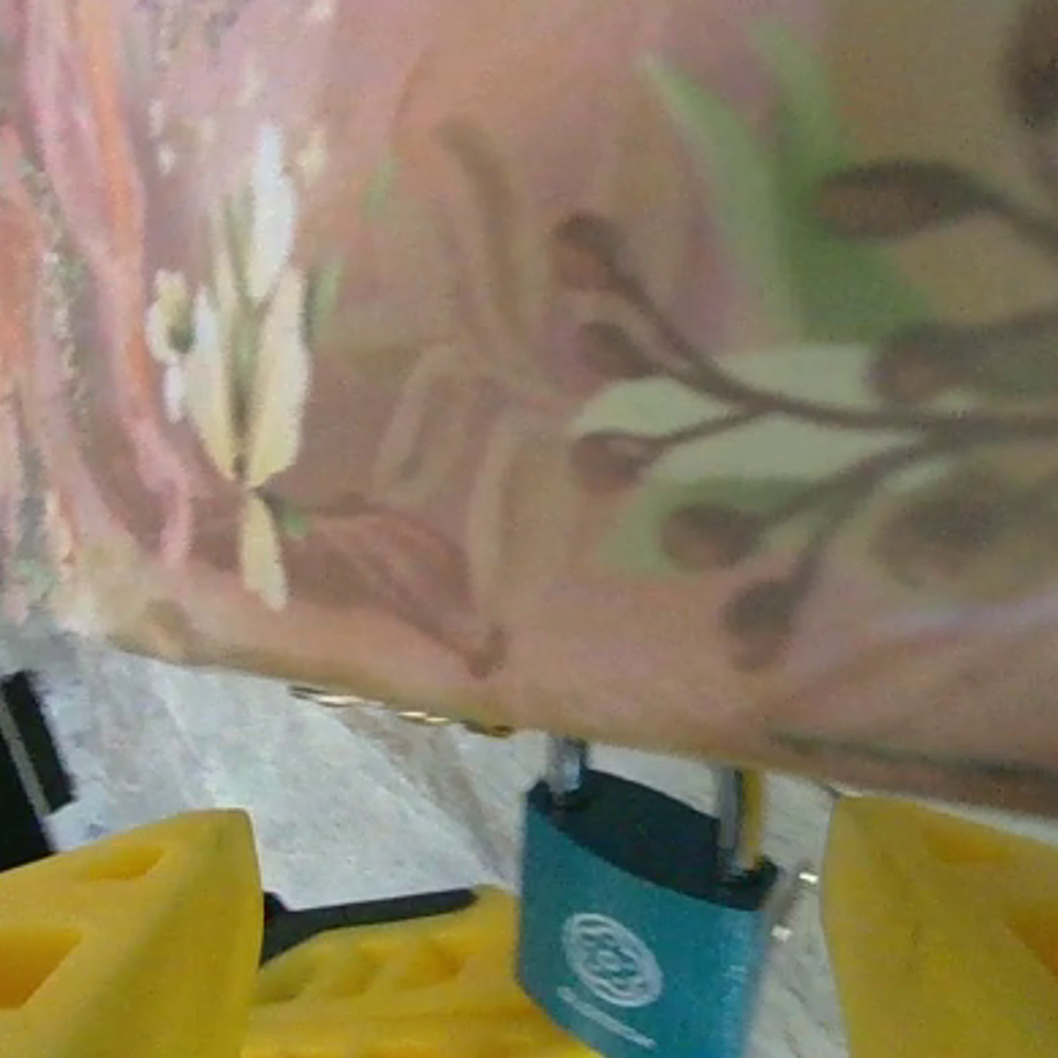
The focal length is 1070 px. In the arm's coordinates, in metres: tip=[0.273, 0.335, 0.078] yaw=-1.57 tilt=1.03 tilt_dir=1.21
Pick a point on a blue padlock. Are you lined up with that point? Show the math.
Blue padlock: pixel (643, 890)
Where the gripper would land if lowered vertically: (592, 839)
Offset right in the picture ≈ 0.006 m
Offset up in the picture ≈ -0.002 m
Picture right, in the arm's axes = (cos(yaw), sin(yaw)) = (cos(-1.57), sin(-1.57)) = (0.001, -1.000)
Picture up, in the arm's axes = (-sin(yaw), cos(yaw)) = (1.000, 0.001)
Move = offset right × picture right + offset up × picture up = 0.006 × (0.001, -1.000) + (-0.002) × (1.000, 0.001) = (-0.002, -0.006) m
Goal = tip + move = (0.273, 0.335) + (-0.002, -0.006) = (0.271, 0.329) m
Length of the move = √((-0.002)² + (-0.006)²) = 0.006 m
Lined up (within 0.02 m)? 0.006 < 0.02, so yes
